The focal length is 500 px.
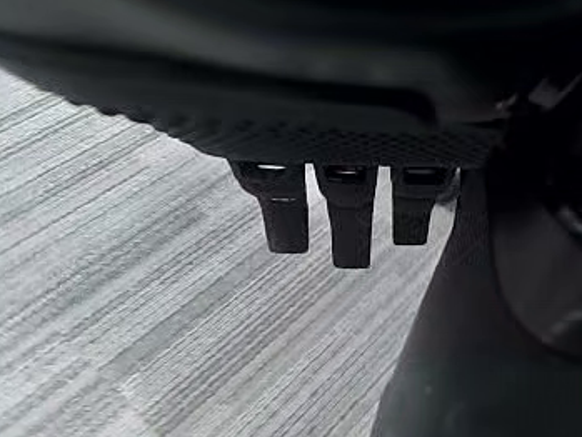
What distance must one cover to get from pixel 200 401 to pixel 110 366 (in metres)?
0.106

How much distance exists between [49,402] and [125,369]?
0.076m

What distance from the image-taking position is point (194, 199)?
718mm

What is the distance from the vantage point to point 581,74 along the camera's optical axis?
2.46 inches

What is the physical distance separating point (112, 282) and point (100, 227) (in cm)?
8.1

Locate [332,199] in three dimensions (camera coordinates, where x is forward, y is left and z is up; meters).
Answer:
(0.120, -0.010, 0.005)

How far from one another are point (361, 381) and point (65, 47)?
0.563 m

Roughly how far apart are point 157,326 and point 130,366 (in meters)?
0.051

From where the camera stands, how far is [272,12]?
0.062 metres

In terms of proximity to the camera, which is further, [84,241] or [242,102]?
[84,241]

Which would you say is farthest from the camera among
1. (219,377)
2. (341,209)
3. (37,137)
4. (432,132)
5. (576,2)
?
(37,137)

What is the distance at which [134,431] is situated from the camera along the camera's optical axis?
564mm

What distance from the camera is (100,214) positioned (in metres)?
0.713

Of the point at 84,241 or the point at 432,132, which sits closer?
the point at 432,132

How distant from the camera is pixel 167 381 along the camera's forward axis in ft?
1.940

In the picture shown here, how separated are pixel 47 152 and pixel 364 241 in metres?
0.711

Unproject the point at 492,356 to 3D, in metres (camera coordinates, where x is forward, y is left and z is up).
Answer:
(0.079, -0.033, -0.023)

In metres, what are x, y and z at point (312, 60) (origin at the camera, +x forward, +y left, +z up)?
(0.066, -0.003, 0.020)

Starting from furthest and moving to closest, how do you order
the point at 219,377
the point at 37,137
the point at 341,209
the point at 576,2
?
the point at 37,137 > the point at 219,377 > the point at 341,209 > the point at 576,2

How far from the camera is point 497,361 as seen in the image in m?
0.078

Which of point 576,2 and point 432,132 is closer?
point 576,2

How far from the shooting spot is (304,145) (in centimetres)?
8.2

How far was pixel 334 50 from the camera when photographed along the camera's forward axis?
0.065m
